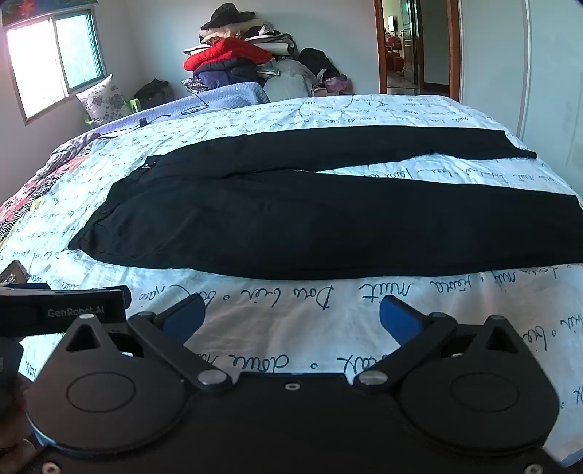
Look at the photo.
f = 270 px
Checking the point at <312, 311> against the point at <422, 388>, the one with less depth is the point at <422, 388>.
The point at <398, 143> has a depth from the camera of 36.3cm.
The photo places the point at <470, 196> at a depth of 23.6cm.
The photo places the point at <162, 199> at a depth of 33.3cm.
The real-world distance between the point at <398, 143> and the point at <223, 277> is approximately 31.6cm.
Between the point at <312, 311> and the point at <162, 199>, the distance is 26.8cm.
